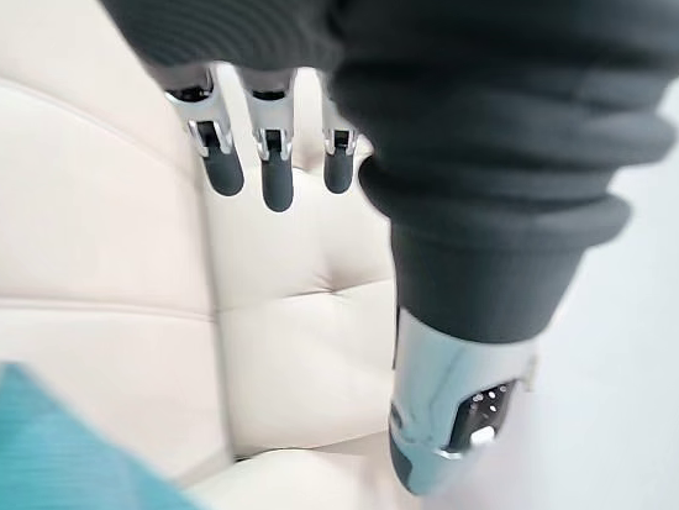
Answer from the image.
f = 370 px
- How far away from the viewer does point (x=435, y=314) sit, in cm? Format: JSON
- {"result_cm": 8.1}
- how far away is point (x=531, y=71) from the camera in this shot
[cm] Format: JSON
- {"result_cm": 5.2}
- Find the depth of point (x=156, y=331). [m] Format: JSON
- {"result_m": 0.437}
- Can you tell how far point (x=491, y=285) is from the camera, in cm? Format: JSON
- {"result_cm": 7.2}
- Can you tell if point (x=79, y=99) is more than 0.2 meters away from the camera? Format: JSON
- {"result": true}
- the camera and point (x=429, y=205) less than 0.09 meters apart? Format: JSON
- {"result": true}
